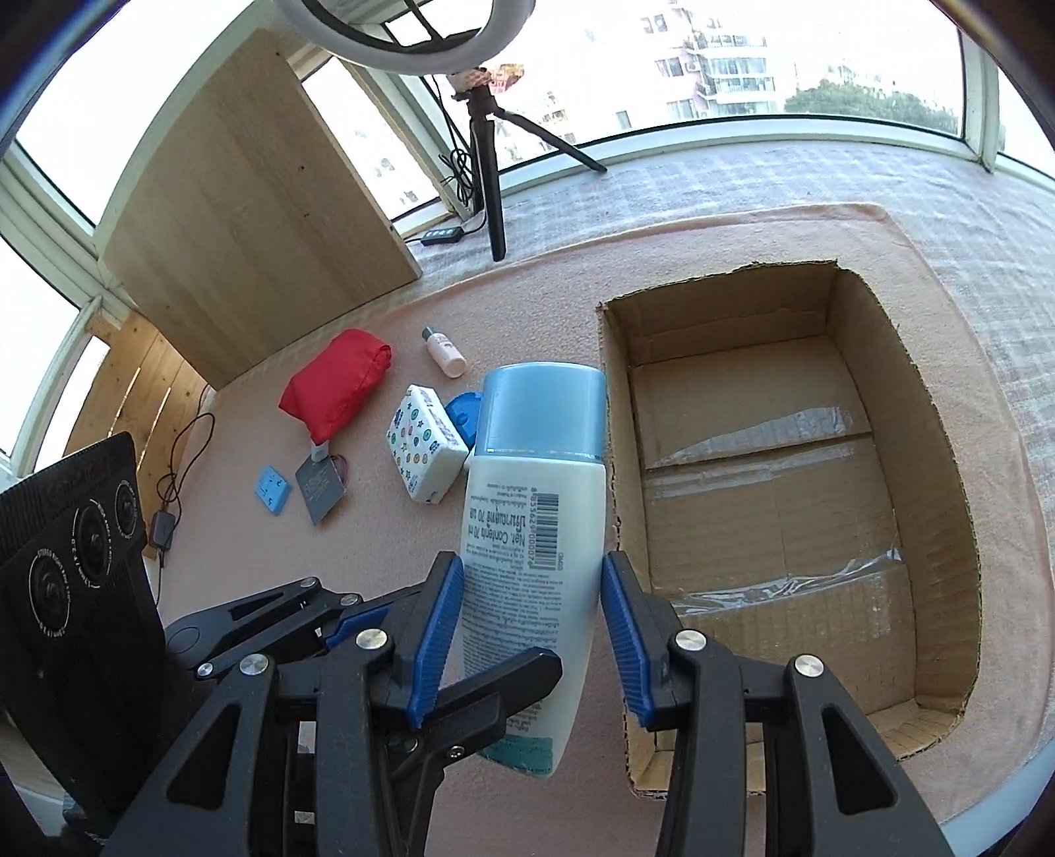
* **the blue lid at pixel (540, 409) aperture needed:** 1.5 inches.
* **distance from camera to the bottle at pixel (533, 522):** 4.4 inches.
* **more distant: the blue lid at pixel (540, 409) or the cardboard box at pixel (789, 498):** The cardboard box.
